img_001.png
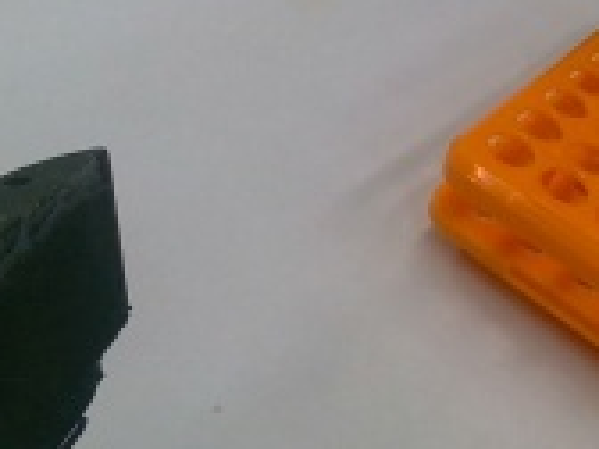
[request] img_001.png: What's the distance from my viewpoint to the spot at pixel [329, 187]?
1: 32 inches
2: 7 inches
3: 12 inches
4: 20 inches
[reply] 3
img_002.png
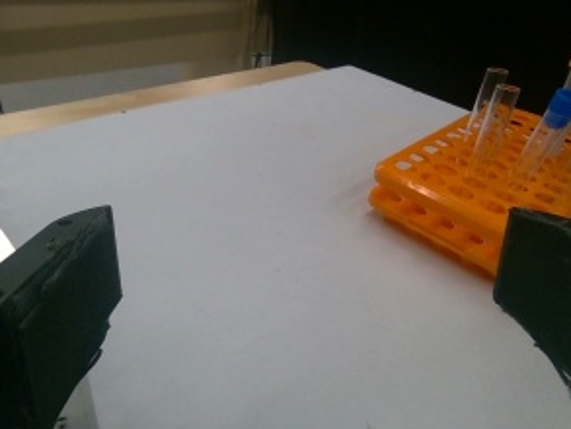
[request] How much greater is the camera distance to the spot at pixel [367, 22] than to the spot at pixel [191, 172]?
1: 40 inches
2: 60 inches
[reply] 1
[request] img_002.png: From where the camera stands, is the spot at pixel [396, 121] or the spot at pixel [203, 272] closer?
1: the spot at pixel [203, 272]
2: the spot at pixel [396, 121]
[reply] 1
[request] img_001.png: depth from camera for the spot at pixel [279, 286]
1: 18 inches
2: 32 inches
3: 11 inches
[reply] 3
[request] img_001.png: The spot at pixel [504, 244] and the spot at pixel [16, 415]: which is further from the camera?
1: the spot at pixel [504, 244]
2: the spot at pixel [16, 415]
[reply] 1
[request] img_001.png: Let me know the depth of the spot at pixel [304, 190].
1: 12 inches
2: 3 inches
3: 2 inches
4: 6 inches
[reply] 1
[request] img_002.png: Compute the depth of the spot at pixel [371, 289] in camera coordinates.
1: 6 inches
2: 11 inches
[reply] 2
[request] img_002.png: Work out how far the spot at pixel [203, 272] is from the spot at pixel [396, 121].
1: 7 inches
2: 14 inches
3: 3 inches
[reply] 2
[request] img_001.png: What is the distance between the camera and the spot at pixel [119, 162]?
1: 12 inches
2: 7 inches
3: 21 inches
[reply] 1
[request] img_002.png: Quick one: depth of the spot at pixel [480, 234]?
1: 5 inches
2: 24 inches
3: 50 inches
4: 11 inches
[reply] 4
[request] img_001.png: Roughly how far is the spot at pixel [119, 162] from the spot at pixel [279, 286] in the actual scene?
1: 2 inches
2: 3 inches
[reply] 2
